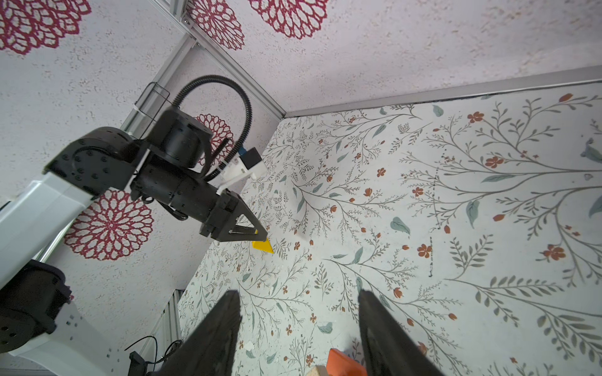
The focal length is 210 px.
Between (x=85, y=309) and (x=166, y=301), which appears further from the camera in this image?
(x=166, y=301)

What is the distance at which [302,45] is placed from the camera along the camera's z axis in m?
0.489

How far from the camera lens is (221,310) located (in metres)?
0.077

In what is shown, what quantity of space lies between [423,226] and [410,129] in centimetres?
16.8

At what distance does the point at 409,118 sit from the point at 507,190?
187 mm

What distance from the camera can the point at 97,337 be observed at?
0.374 m

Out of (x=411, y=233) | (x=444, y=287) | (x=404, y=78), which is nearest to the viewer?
(x=444, y=287)

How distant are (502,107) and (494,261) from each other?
0.193 meters

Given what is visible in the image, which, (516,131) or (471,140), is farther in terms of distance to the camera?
(471,140)

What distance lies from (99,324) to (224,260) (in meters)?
0.466

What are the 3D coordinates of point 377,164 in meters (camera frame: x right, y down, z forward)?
(0.143, -0.032, 0.384)

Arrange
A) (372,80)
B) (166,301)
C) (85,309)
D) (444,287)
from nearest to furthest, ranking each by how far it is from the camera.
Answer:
1. (444,287)
2. (372,80)
3. (85,309)
4. (166,301)

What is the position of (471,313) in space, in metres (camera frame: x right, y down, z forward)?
(0.176, 0.125, 0.214)

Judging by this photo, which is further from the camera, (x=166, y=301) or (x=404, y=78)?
(x=166, y=301)

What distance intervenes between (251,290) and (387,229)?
0.326 metres

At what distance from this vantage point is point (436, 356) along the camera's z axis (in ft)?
0.715

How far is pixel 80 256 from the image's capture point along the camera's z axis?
24.03 inches

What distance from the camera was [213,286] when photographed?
59.0 centimetres

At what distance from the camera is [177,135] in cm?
28.5

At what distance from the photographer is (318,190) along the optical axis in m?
0.466

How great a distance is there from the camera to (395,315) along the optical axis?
0.259 meters

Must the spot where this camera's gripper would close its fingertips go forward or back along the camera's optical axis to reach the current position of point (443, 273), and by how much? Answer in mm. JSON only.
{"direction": "forward", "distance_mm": 151}

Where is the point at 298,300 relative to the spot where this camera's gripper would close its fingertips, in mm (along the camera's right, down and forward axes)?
(1, 142, 275)

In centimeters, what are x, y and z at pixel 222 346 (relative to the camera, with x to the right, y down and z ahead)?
(-2.8, 5.6, 7.6)

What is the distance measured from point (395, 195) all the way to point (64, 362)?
57.2 cm

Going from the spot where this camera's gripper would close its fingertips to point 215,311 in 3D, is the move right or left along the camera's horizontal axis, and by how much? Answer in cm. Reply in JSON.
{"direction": "left", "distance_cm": 3.0}

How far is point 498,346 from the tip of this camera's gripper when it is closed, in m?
0.227
